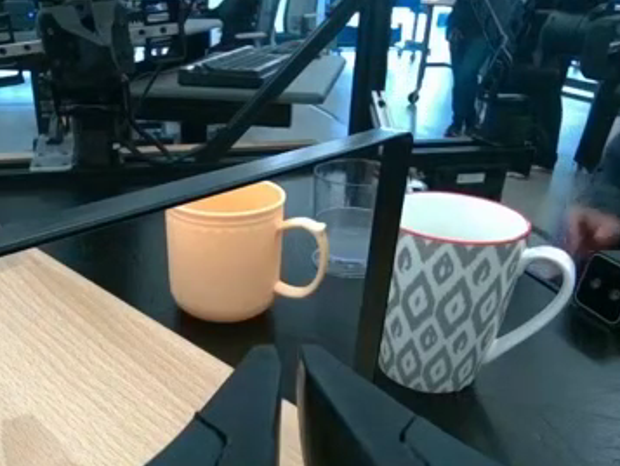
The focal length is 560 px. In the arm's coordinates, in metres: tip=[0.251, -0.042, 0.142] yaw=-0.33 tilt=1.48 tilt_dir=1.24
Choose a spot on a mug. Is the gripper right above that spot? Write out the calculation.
Mug: at (462, 252)
Where the gripper would land: below the picture
Error right in the picture ≈ 0.106 m
Error up in the picture ≈ 0.179 m
Picture right, in the arm's axes = (cos(yaw), sin(yaw)) = (cos(-0.33), sin(-0.33)) = (0.946, -0.324)
Picture up, in the arm's axes = (-sin(yaw), cos(yaw)) = (0.324, 0.946)
Move = error right · picture right + error up · picture up = 0.106 · (0.946, -0.324) + 0.179 · (0.324, 0.946) = (0.158, 0.135) m
Target = tip + move = (0.251, -0.042) + (0.158, 0.135) = (0.409, 0.093) m
Length of the move = √(0.158² + 0.135²) = 0.208 m
Lined up (within 0.02 m)? 0.208 ≥ 0.02, so no
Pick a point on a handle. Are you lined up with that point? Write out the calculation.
Handle: at (292, 291)
Where the gripper would land: below the picture
Error right in the picture ≈ 0.029 m
Error up in the picture ≈ 0.276 m
Picture right, in the arm's axes = (cos(yaw), sin(yaw)) = (cos(-0.33), sin(-0.33)) = (0.946, -0.324)
Picture up, in the arm's axes = (-sin(yaw), cos(yaw)) = (0.324, 0.946)
Move = error right · picture right + error up · picture up = 0.029 · (0.946, -0.324) + 0.276 · (0.324, 0.946) = (0.117, 0.252) m
Target = tip + move = (0.251, -0.042) + (0.117, 0.252) = (0.368, 0.210) m
Length of the move = √(0.117² + 0.252²) = 0.278 m
Lined up (within 0.02 m)? 0.278 ≥ 0.02, so no
